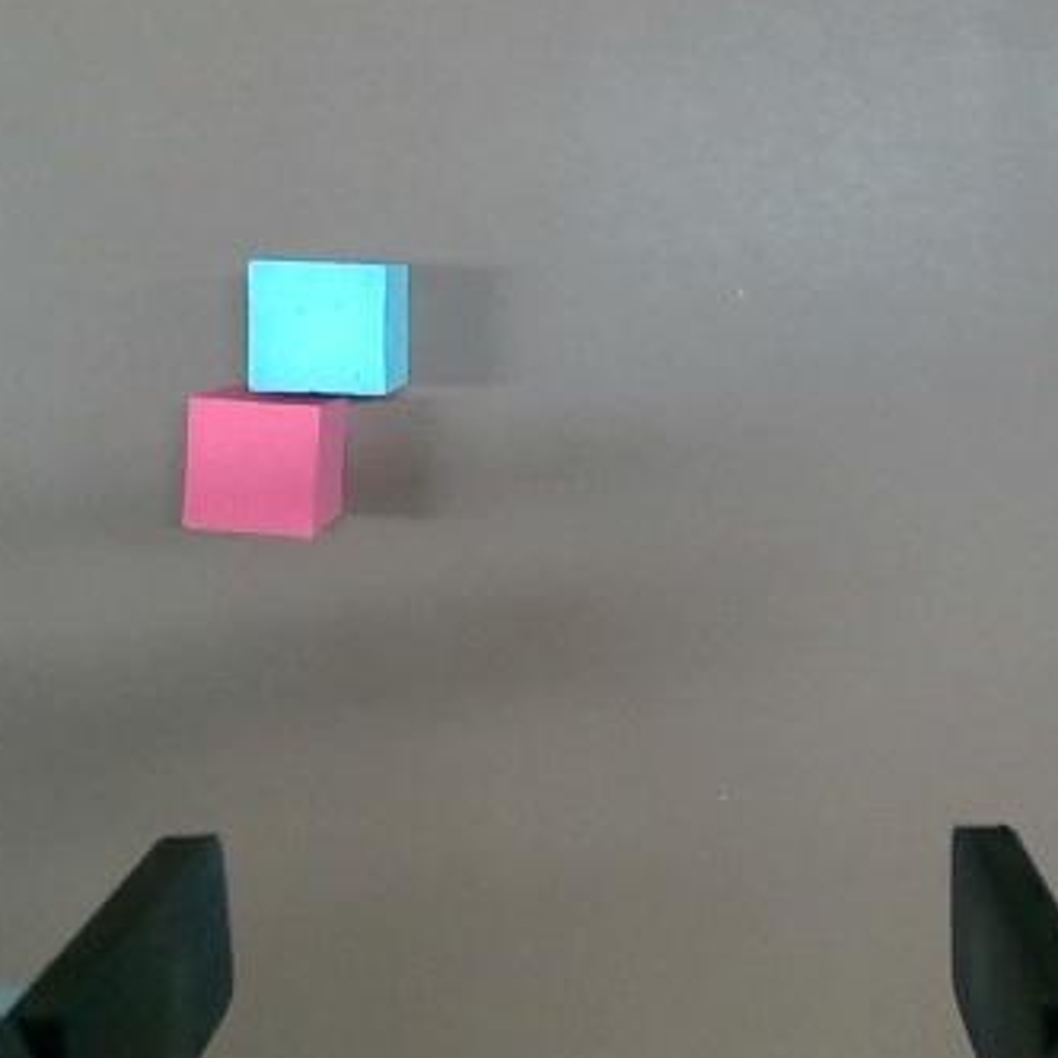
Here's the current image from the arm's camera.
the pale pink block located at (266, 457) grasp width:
6.8 cm
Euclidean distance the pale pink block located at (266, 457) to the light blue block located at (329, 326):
6.6 cm
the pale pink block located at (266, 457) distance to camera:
55.1 cm
